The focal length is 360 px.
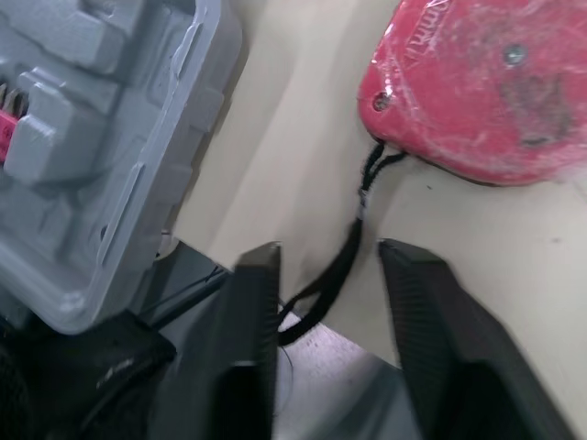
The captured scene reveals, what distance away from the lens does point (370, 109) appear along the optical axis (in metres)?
0.096

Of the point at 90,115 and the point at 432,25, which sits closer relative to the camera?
the point at 432,25

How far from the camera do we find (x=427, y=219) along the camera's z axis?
0.099 meters

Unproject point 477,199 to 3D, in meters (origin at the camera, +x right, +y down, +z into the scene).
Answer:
(0.049, -0.005, 0.095)

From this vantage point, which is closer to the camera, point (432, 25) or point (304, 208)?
point (432, 25)

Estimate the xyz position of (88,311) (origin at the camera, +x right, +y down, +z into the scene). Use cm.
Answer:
(-6.8, 3.0, 11.8)

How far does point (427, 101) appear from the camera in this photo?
0.290ft

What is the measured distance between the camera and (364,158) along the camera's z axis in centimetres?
10.5

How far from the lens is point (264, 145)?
0.380 ft

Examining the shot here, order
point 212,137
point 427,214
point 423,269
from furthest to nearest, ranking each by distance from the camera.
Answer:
point 212,137 → point 427,214 → point 423,269

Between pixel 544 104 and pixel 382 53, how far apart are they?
40 mm

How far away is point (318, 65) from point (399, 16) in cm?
2.7

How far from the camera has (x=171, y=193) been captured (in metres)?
0.119

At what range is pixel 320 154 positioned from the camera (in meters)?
0.110

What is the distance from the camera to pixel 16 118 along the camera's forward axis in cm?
13.5

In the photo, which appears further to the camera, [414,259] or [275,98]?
[275,98]

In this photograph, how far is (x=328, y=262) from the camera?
4.27 inches

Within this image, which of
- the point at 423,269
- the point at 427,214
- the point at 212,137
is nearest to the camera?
the point at 423,269

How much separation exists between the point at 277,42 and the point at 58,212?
10.5 cm

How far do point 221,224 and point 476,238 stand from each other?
7.8 centimetres

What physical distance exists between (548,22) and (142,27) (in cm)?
12.0

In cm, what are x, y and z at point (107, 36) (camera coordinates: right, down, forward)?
(-6.5, -6.4, 12.4)

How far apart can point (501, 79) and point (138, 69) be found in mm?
113
